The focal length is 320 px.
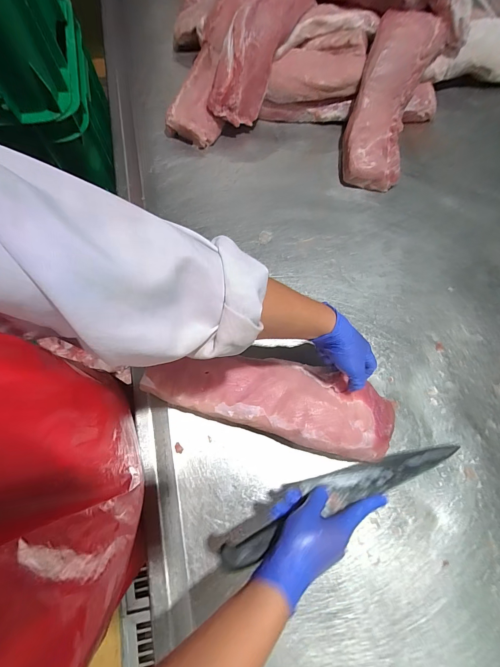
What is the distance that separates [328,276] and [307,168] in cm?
29.4

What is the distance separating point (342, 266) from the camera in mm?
660

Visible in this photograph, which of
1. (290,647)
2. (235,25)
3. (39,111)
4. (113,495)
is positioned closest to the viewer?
(113,495)

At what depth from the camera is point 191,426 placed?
1.765 ft

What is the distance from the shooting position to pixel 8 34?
0.431 m

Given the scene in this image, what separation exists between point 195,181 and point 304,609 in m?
0.815

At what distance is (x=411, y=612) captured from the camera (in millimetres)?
468

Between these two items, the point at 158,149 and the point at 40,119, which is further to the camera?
the point at 158,149

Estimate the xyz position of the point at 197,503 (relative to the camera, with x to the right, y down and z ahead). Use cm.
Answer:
(-8.2, 26.5, 49.8)

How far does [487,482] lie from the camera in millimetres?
528

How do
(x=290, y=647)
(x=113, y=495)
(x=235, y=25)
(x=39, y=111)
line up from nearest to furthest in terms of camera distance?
(x=113, y=495), (x=290, y=647), (x=39, y=111), (x=235, y=25)

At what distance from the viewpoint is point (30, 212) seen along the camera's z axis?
19.3cm

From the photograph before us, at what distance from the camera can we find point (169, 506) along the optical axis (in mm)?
486

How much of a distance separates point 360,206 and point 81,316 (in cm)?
67.6

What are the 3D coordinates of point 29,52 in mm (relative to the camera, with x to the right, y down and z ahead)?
(-323, -411, 464)

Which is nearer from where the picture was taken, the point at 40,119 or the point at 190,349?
the point at 190,349

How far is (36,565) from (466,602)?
0.587 m

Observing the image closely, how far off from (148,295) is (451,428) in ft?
1.831

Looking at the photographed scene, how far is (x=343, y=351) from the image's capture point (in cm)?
43.2

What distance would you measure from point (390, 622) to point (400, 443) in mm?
251

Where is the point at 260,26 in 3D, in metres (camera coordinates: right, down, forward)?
(0.023, -0.640, 0.659)

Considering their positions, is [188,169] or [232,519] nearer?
[232,519]

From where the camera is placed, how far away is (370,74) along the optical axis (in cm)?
70.2
